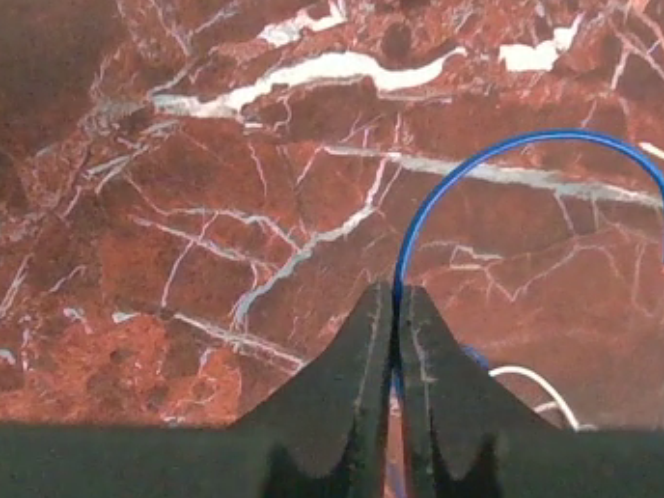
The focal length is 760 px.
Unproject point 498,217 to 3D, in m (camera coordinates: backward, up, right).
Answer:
(-0.292, 0.013, 0.066)

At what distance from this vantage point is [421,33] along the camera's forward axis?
0.930 feet

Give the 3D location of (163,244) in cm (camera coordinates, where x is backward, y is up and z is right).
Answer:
(-23.2, 0.2, -5.0)

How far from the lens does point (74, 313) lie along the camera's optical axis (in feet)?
0.717

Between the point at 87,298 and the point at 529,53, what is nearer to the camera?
the point at 87,298

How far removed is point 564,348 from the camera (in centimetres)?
30.0

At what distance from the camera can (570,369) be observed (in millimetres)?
300

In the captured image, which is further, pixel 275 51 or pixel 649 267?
pixel 649 267

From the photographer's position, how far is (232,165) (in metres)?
0.244

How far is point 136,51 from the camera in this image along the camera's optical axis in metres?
0.233

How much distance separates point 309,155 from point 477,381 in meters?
0.171

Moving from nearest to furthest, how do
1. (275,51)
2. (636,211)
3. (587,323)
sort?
(275,51), (587,323), (636,211)

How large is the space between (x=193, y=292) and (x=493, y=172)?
5.01 inches

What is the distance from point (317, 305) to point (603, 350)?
133mm

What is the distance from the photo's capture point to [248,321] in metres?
0.241

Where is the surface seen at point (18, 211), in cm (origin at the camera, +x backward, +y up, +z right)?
(-21.4, 1.1, -8.6)

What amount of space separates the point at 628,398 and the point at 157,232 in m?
0.207

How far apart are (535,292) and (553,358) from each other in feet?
0.089

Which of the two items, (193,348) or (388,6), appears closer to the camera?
(193,348)

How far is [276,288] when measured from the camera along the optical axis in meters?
0.247

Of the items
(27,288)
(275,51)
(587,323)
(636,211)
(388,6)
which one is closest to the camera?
(27,288)

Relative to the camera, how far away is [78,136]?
0.223 metres

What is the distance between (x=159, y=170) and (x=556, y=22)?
0.618 ft
